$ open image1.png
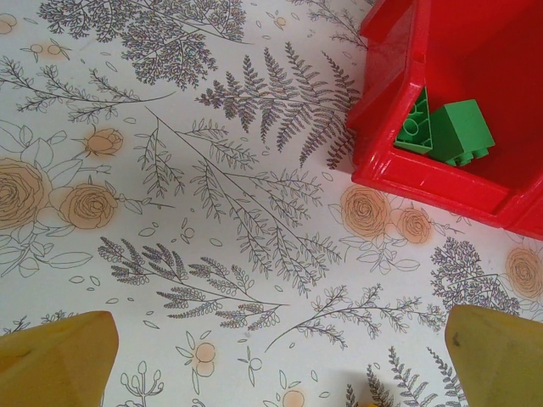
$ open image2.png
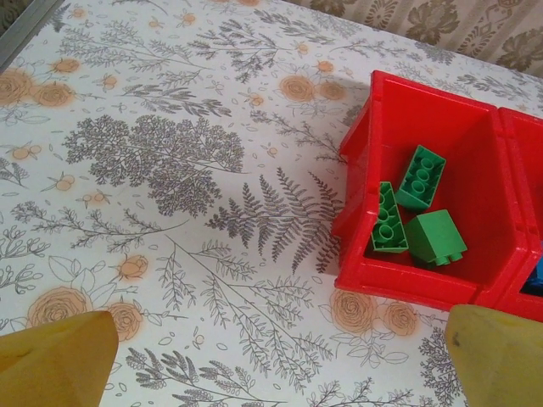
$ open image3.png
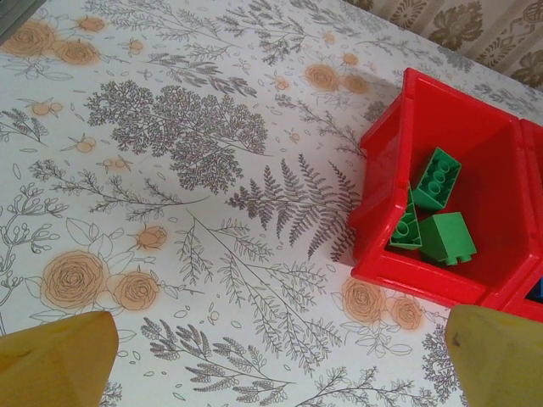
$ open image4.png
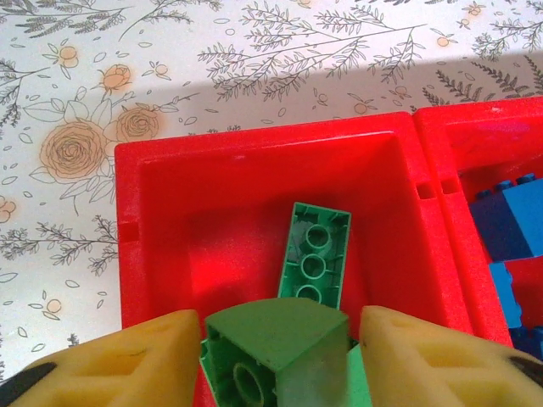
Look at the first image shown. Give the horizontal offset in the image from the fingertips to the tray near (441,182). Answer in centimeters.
Roughly 10.5 centimetres to the right.

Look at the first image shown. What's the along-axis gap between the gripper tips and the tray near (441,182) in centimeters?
12.6 centimetres from the fingertips.

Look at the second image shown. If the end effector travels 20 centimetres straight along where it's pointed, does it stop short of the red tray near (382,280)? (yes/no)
No.

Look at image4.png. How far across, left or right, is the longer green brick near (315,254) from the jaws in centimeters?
Maybe 1.9 centimetres to the right.

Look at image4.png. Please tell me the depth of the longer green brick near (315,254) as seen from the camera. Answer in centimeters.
The longer green brick near (315,254) sits about 17.1 centimetres away.

